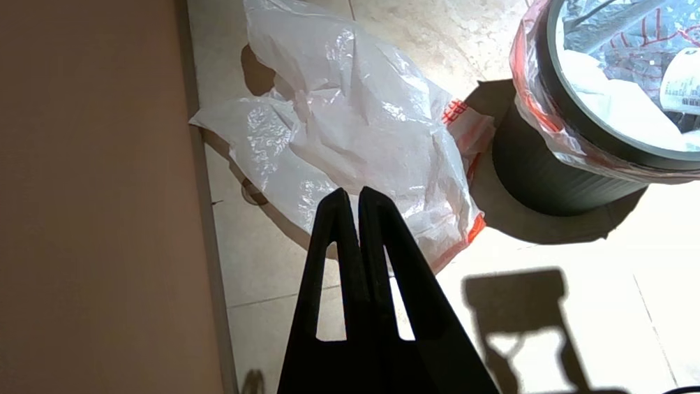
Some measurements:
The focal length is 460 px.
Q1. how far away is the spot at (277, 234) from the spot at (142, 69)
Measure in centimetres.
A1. 31.1 cm

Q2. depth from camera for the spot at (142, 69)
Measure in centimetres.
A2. 54.3 cm

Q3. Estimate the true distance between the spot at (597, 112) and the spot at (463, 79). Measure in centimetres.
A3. 38.2 cm

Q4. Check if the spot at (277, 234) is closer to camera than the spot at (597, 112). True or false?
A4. false

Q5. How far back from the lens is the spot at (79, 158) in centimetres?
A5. 34.0 cm

